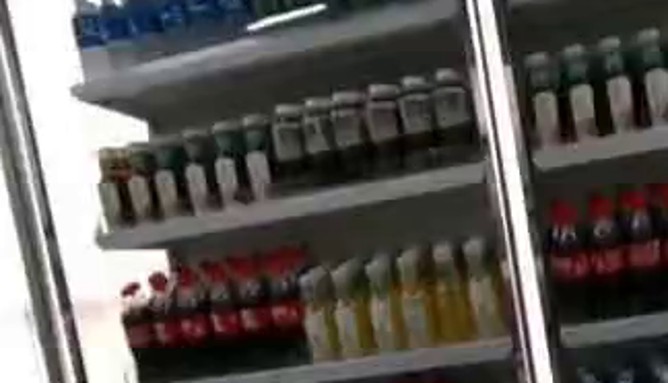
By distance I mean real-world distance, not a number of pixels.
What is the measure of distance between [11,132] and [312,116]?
4.397 feet

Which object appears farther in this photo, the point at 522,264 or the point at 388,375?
the point at 388,375

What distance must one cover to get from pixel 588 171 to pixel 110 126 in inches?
59.51

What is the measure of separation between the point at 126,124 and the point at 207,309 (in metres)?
0.964

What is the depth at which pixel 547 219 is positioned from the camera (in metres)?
1.317

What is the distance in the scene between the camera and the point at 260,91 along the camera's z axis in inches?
70.84

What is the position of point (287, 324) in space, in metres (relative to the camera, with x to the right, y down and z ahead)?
(-0.098, 0.287, 1.475)

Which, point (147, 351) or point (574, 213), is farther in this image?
point (147, 351)

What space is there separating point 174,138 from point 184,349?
47.2 centimetres

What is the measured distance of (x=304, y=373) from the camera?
1421 mm

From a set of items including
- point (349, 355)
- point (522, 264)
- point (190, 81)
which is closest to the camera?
point (522, 264)

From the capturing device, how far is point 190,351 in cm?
156.4

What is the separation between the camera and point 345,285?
144.6 centimetres

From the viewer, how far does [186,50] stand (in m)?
1.633

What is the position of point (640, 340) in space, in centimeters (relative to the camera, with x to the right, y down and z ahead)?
(68.0, 32.8, 142.3)

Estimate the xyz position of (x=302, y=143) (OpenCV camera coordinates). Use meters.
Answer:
(-0.063, -0.100, 1.508)

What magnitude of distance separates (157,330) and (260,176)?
415mm

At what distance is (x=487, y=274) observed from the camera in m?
1.355

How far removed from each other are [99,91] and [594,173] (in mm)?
1145

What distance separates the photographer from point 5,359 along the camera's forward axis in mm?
2439

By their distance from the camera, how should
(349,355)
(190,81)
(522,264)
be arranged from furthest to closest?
(190,81) > (349,355) > (522,264)

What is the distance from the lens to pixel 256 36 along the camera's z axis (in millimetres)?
1575
